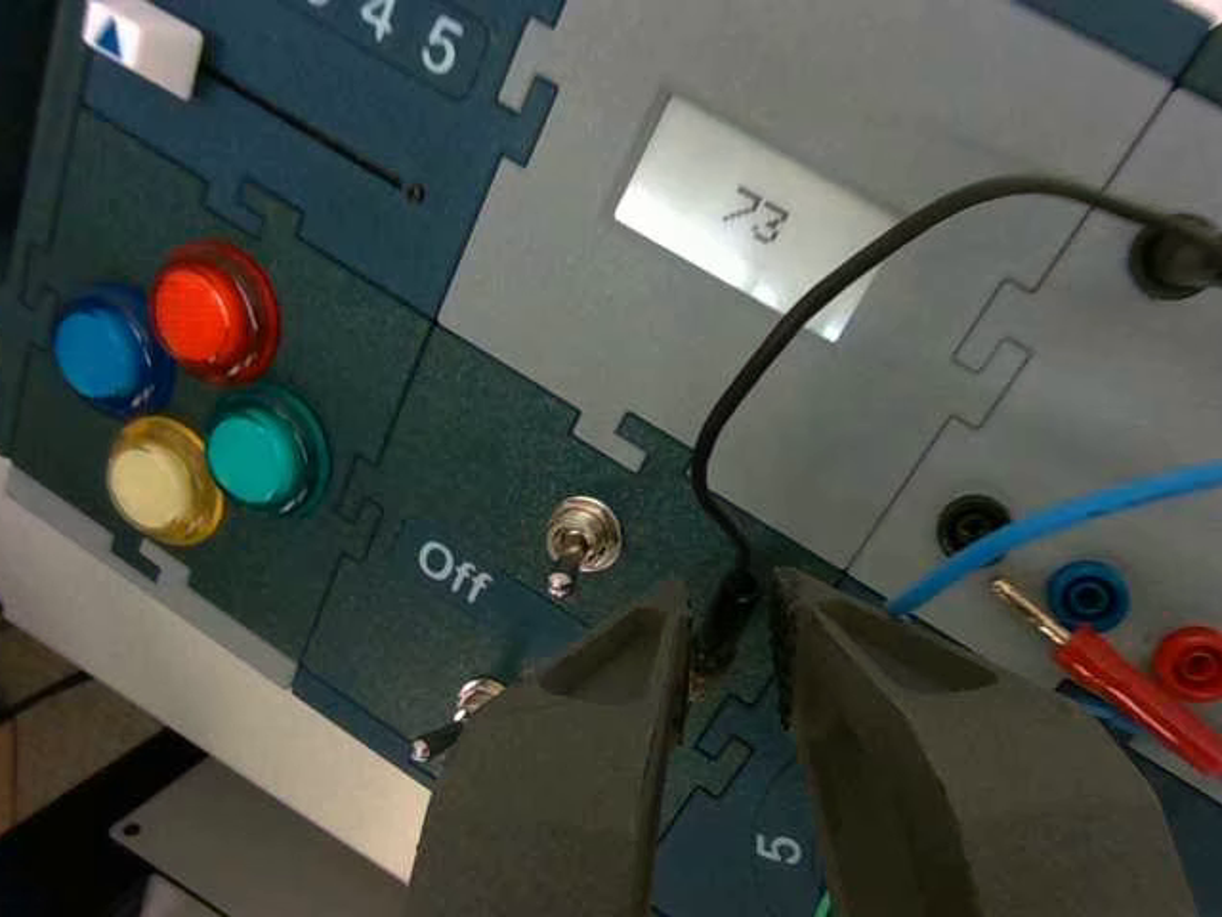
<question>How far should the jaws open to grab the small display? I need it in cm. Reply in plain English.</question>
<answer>Around 2.5 centimetres, I'd say.</answer>
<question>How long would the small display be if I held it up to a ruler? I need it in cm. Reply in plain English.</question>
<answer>About 4.2 centimetres, I think.</answer>
